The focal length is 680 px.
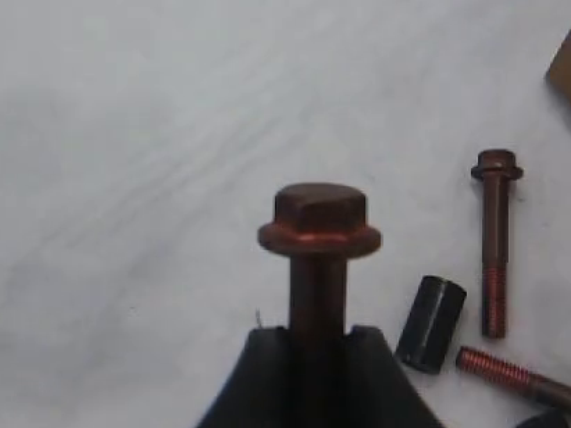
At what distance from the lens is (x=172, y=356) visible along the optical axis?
0.882 feet

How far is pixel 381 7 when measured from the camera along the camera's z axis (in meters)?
0.30

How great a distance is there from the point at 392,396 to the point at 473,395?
18.5cm

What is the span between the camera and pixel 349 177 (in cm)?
28.3

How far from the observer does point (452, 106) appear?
11.36 inches

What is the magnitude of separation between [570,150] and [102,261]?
0.654ft

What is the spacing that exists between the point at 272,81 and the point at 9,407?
0.17 meters

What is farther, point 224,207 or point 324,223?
point 224,207

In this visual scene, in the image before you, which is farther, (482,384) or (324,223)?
(482,384)

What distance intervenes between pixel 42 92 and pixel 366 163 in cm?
14.7

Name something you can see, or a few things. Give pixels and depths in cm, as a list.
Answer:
- copper bolt (318, 235): 9.8 cm

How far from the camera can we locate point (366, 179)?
11.12 inches

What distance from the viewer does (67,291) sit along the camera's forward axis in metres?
0.28

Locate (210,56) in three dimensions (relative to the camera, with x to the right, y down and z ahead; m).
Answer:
(-0.034, -0.071, 0.303)

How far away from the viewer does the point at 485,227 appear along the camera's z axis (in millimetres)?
266

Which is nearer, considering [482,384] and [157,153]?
[482,384]

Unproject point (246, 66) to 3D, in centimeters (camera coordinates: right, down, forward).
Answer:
(-1.8, -6.7, 30.1)

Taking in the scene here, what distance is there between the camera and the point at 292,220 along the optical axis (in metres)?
0.10
